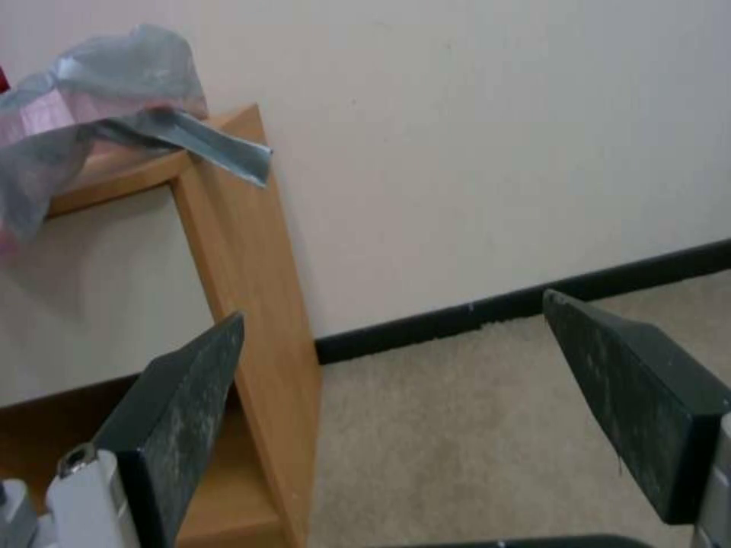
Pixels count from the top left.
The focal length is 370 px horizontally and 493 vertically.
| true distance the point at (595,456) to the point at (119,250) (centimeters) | 66.2 |
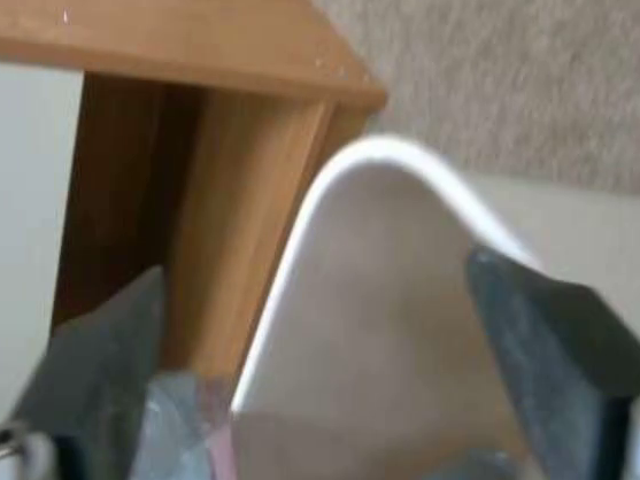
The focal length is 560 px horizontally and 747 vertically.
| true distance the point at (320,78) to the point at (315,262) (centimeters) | 29.5 |
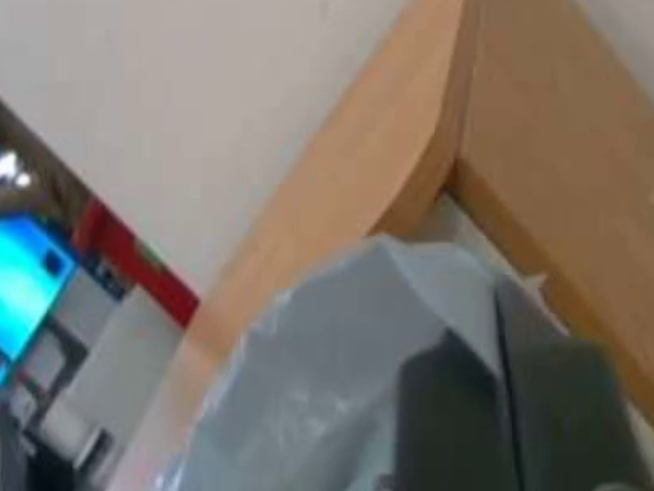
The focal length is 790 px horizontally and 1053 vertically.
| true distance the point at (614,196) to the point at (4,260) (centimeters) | 564.9 |
